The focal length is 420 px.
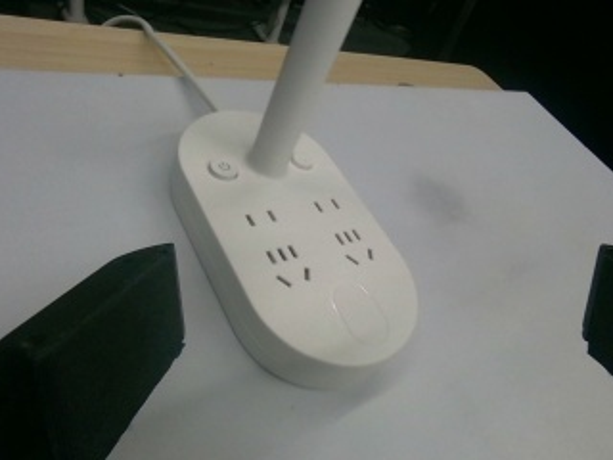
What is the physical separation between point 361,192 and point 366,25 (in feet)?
8.120

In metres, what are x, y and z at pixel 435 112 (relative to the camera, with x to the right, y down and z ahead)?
(0.145, -0.132, 0.452)

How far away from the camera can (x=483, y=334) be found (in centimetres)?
27.1

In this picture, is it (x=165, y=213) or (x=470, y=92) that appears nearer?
(x=165, y=213)

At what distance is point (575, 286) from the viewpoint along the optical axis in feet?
1.132

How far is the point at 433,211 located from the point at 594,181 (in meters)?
0.323

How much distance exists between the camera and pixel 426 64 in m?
0.592

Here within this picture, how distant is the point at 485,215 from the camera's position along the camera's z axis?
361mm

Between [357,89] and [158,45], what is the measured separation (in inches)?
7.27

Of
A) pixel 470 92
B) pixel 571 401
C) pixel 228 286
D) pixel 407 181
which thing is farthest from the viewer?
pixel 470 92

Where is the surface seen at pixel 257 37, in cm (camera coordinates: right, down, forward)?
(-21.4, -86.2, 188.4)

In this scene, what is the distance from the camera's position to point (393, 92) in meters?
0.442

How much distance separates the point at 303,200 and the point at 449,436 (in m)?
0.151

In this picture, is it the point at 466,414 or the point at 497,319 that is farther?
the point at 497,319

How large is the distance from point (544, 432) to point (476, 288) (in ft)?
0.331

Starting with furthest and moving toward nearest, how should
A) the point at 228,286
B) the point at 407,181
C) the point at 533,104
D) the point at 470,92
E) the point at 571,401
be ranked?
the point at 533,104, the point at 470,92, the point at 407,181, the point at 571,401, the point at 228,286

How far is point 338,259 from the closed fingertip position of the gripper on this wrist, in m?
0.107

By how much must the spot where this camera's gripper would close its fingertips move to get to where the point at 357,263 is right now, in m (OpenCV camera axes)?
(0.007, 0.010, 0.110)

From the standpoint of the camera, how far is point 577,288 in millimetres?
344

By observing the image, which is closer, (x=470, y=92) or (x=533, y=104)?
(x=470, y=92)

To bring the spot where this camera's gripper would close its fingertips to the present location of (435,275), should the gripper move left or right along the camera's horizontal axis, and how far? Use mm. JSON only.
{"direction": "right", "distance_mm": 72}

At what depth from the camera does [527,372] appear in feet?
0.863

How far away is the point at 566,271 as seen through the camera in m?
0.354

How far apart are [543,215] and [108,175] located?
38.5 centimetres

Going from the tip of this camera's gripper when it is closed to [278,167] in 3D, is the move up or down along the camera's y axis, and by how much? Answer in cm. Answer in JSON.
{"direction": "up", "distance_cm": 4.2}

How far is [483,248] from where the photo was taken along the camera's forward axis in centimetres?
33.0

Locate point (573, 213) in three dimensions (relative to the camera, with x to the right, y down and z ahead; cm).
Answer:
(29.2, -1.8, 42.7)
